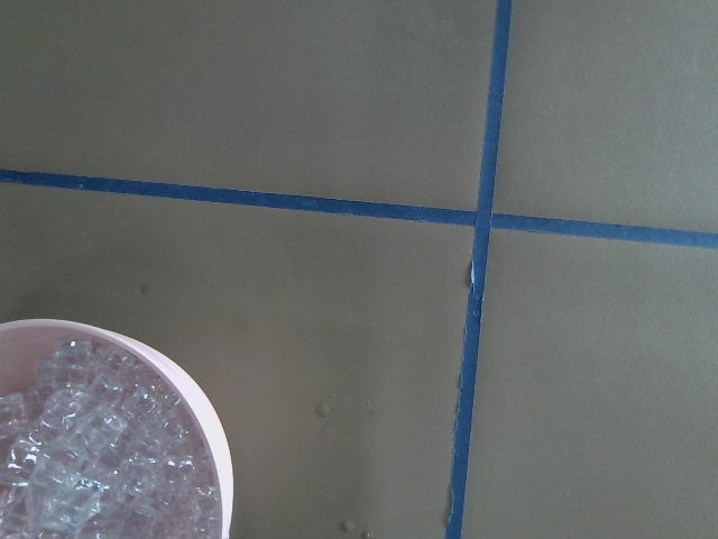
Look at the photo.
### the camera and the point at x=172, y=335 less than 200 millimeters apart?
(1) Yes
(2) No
(2)

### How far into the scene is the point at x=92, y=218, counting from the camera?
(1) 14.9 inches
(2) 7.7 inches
(1)

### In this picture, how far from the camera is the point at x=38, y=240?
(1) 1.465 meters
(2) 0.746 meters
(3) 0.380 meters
(3)

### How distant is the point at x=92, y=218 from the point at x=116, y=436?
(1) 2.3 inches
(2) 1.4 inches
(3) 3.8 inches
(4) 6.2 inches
(4)

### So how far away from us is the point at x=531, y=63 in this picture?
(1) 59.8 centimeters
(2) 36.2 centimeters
(2)

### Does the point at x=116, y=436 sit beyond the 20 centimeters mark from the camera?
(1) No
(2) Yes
(2)

